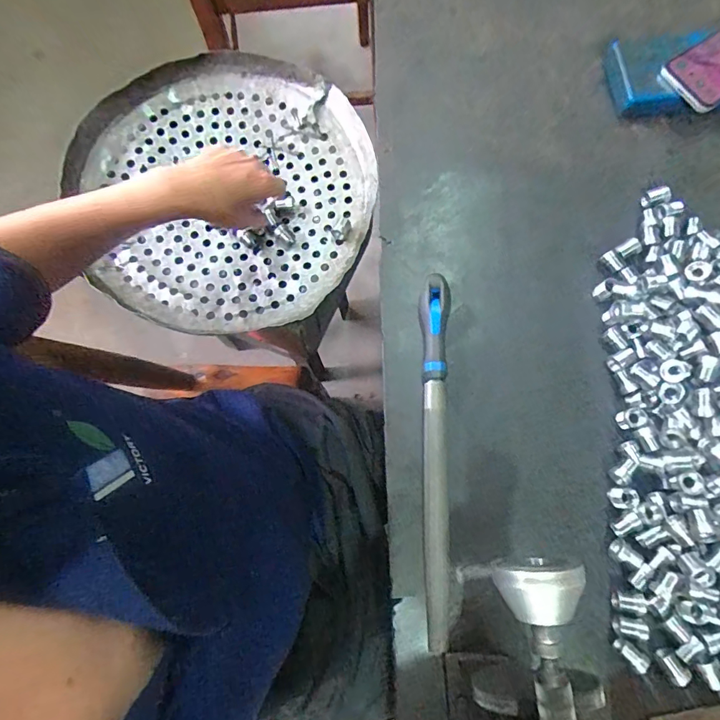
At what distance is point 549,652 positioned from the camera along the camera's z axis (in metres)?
0.262

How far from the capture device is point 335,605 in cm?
50.5

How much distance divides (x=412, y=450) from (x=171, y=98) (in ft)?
1.833

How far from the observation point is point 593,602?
0.415m

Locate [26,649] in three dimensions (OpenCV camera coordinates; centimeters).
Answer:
(-12.5, 10.8, 16.7)

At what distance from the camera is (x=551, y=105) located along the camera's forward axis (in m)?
0.558

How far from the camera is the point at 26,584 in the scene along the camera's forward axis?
166 millimetres

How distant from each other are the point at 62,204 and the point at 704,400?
0.596m

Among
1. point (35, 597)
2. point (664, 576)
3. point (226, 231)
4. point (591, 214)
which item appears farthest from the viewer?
point (226, 231)

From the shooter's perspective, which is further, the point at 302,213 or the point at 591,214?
the point at 302,213

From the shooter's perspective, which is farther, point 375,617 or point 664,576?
point 375,617

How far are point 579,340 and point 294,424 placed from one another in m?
0.362

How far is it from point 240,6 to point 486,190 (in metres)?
0.695

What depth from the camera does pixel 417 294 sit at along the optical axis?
49.5cm

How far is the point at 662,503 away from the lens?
1.369 feet

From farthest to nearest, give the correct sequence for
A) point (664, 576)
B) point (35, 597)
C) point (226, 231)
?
point (226, 231) → point (664, 576) → point (35, 597)

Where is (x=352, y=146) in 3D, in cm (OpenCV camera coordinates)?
(-1.0, -28.3, 59.4)

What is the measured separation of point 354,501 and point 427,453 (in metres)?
0.163

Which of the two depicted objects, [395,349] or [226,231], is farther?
[226,231]

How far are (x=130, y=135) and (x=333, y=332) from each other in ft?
1.992

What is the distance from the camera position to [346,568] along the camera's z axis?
0.538m

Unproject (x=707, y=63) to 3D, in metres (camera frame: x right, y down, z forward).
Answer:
(0.401, -0.342, 0.516)

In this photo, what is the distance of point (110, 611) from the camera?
0.186 meters
